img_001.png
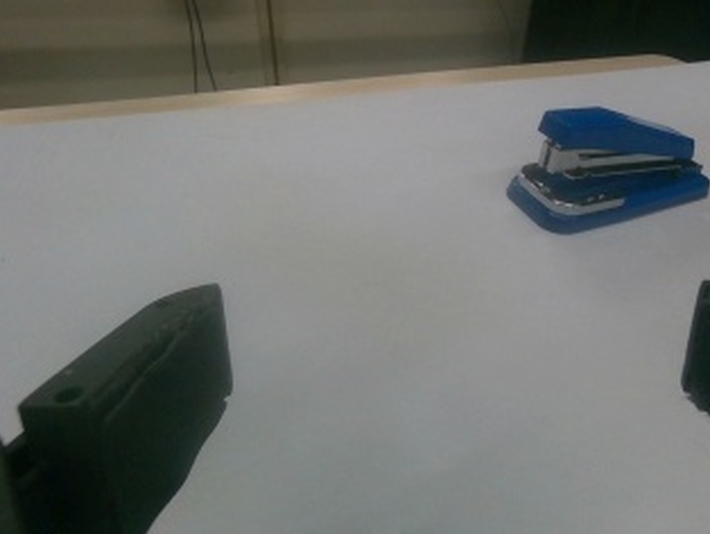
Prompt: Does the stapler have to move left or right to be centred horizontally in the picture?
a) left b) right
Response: a) left

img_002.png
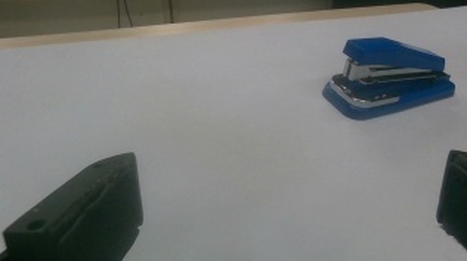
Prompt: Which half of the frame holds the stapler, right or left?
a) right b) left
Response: a) right

